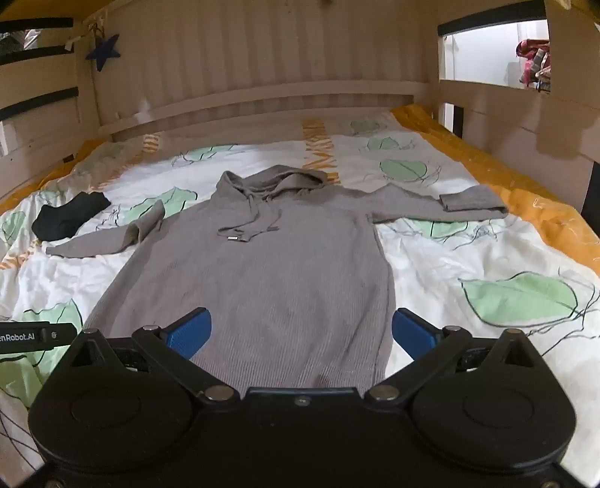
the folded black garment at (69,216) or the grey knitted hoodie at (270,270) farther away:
The folded black garment.
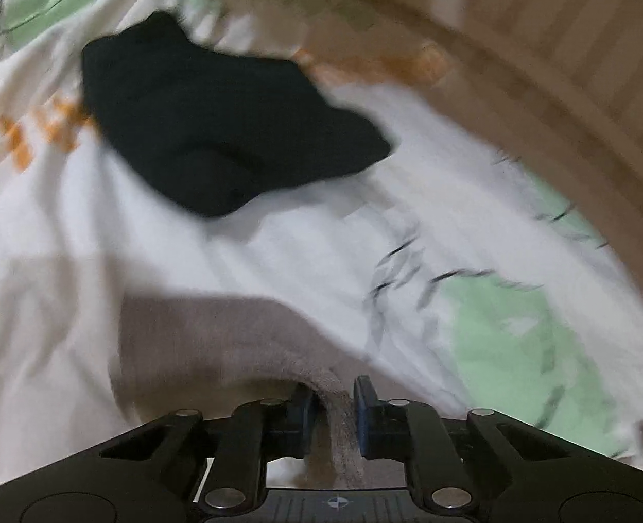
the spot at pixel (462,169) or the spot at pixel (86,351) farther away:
The spot at pixel (462,169).
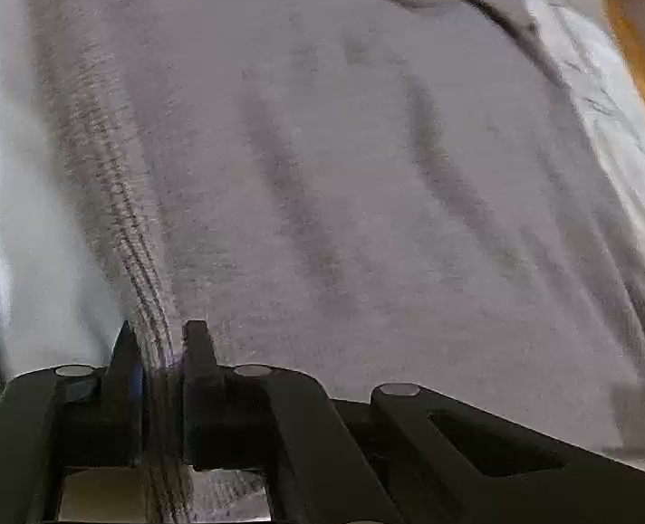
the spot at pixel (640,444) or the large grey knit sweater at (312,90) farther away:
The spot at pixel (640,444).
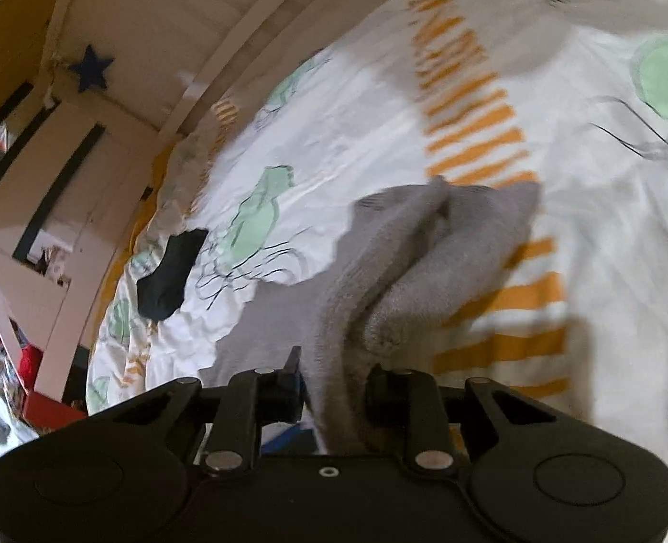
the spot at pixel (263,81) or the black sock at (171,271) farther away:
The spot at pixel (263,81).
